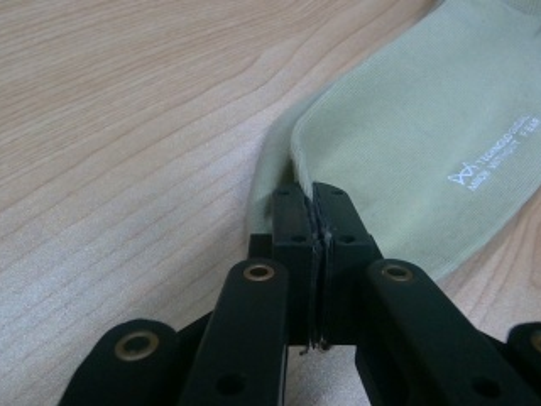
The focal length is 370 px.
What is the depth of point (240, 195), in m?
0.120
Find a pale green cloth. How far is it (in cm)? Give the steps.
Location: (440, 131)
Endpoints: (378, 52), (500, 227)
Size in pixels = √((500 - 378)² + (227 - 52)²) = 213 px
Actual size ≈ 7.5 cm
Depth = focal length × actual size / size in pixels = 370 × 7.5 / 213 = 13.0 cm
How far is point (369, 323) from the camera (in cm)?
7.1
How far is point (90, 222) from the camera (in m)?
0.109
